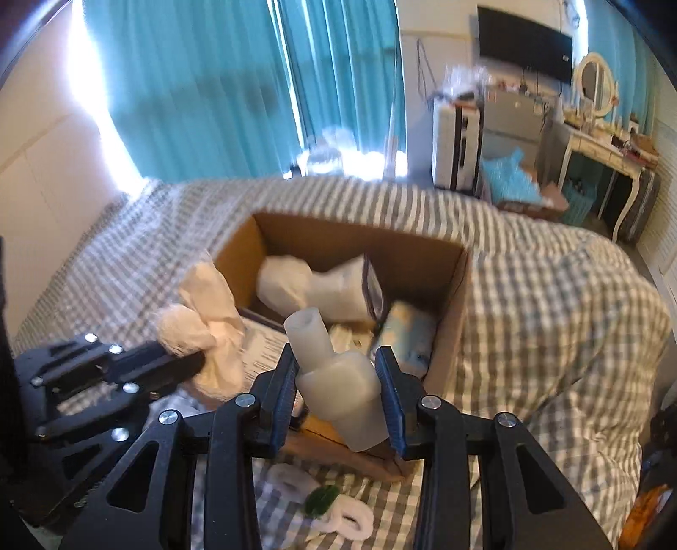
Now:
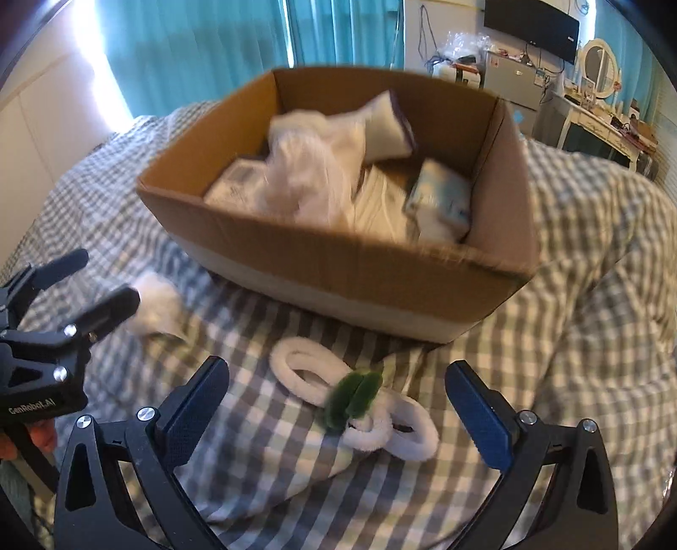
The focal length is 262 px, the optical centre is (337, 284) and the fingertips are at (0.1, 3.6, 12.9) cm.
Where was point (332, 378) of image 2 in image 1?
[306, 490]
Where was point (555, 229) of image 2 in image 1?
[513, 358]
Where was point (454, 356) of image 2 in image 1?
[393, 487]
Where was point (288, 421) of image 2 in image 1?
[281, 509]
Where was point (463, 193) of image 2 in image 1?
[426, 333]
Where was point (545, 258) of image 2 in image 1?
[499, 383]
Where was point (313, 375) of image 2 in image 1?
[295, 487]
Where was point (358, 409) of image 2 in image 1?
[320, 510]
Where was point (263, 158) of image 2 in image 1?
[253, 314]
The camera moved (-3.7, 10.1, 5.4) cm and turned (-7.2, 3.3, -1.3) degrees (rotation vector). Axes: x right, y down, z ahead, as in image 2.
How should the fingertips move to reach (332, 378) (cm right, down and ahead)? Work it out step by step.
In image 1: (306, 490)
Lens distortion: too large to triangulate
Depth by eye ~ 13.5 cm
Right of the camera ~ -0.3 cm
Down from the camera ~ 5.1 cm
Offset = (right, down, depth) - fingertips = (-0.3, 5.1, 13.5) - (0.1, 3.6, 12.9) = (-0.4, 1.5, 0.6) cm
Between the fingers? maybe
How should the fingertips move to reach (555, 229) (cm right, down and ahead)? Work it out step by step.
In image 1: (513, 358)
Lens distortion: too large to triangulate
Depth by eye ~ 17.3 cm
Right of the camera ~ 19.9 cm
Down from the camera ~ -5.0 cm
Offset = (right, down, depth) - fingertips = (19.9, -5.0, 17.3) - (0.1, 3.6, 12.9) = (19.8, -8.6, 4.4) cm
Between the fingers? no
